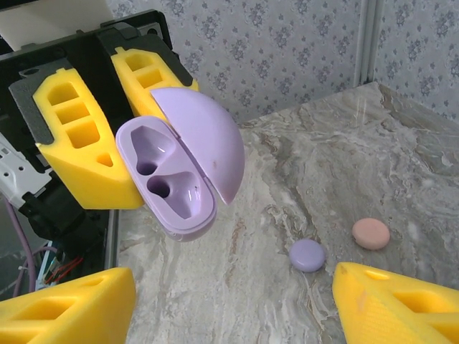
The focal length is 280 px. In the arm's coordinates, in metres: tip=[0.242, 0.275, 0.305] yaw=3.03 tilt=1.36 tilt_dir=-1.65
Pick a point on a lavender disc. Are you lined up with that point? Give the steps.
Lavender disc: at (308, 254)
Spot straight below the gripper: below the image
Error right in the image ~ 0.068 m
Error up in the image ~ 0.183 m
Image right, in the arm's axes = (cos(yaw), sin(yaw)) = (cos(3.03), sin(3.03)) = (-0.994, 0.111)
Image up, in the arm's axes = (-sin(yaw), cos(yaw)) = (-0.111, -0.994)
Move = error right * image right + error up * image up = 0.068 * (-0.994, 0.111) + 0.183 * (-0.111, -0.994) = (-0.088, -0.174) m
Target = tip + move = (0.242, 0.275) + (-0.088, -0.174) = (0.154, 0.101) m
Length of the move = sqrt((-0.088)**2 + (-0.174)**2) = 0.195 m
Lined up (within 0.02 m)? 0.195 >= 0.02, so no
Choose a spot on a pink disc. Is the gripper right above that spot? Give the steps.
Pink disc: at (371, 234)
Spot straight below the gripper: below the image
Error right in the image ~ 0.161 m
Error up in the image ~ 0.203 m
Image right, in the arm's axes = (cos(yaw), sin(yaw)) = (cos(3.03), sin(3.03)) = (-0.994, 0.111)
Image up, in the arm's axes = (-sin(yaw), cos(yaw)) = (-0.111, -0.994)
Move = error right * image right + error up * image up = 0.161 * (-0.994, 0.111) + 0.203 * (-0.111, -0.994) = (-0.183, -0.184) m
Target = tip + move = (0.242, 0.275) + (-0.183, -0.184) = (0.059, 0.091) m
Length of the move = sqrt((-0.183)**2 + (-0.184)**2) = 0.260 m
Lined up (within 0.02 m)? 0.260 >= 0.02, so no
